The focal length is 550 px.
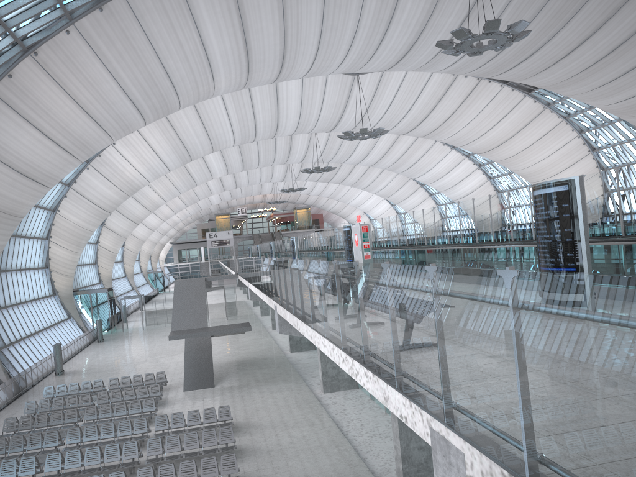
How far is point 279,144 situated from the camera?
2485 inches

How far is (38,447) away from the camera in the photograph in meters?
18.1

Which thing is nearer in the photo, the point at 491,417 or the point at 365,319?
the point at 491,417

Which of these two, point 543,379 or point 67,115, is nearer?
point 543,379

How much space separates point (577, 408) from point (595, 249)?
756 centimetres

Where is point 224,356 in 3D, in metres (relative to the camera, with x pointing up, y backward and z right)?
(-7.20, -33.67, -5.71)

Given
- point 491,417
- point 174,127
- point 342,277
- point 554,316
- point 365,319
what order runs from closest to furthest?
point 554,316 → point 491,417 → point 365,319 → point 342,277 → point 174,127

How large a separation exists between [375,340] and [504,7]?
28.6m

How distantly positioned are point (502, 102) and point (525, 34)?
2515 centimetres

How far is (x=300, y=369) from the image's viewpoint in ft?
93.4

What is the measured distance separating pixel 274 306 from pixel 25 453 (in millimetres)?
11992

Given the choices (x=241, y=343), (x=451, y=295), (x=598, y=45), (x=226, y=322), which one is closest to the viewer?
(x=451, y=295)

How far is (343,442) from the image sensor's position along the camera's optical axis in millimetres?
17274

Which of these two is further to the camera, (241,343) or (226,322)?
(226,322)

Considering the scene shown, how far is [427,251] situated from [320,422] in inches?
302

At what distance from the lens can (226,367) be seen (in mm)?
30322

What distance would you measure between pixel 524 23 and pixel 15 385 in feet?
95.8

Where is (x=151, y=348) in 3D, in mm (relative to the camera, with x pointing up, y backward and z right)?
(-7832, -39128, -11847)

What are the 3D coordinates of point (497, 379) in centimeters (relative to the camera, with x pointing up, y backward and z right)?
(-74, -290, 94)

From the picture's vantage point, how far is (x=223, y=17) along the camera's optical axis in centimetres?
2534

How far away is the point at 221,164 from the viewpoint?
6353cm

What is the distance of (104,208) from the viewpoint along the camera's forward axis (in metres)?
45.5

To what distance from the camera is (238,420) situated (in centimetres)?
2051
